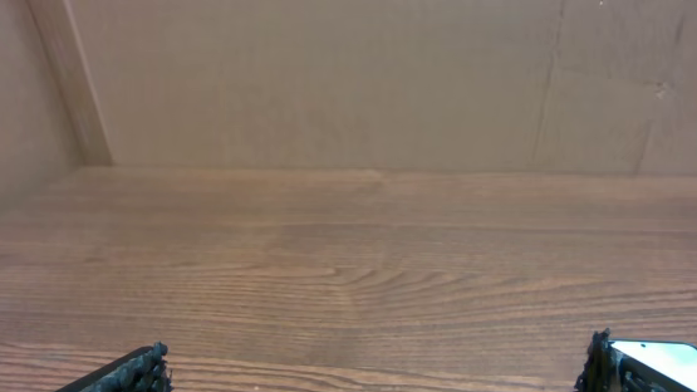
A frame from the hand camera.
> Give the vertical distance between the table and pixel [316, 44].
6.9 inches.
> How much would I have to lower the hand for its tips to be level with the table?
6.6 inches.
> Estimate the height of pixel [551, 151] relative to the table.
1.2 inches.
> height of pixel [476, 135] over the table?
2.1 inches.
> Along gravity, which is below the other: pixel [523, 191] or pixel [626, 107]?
Pixel [523, 191].
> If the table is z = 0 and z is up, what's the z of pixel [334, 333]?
0.0 inches.
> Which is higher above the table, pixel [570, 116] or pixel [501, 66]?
Pixel [501, 66].
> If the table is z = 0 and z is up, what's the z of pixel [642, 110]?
3.5 inches.
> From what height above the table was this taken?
9.6 inches.
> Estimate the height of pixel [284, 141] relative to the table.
1.6 inches.
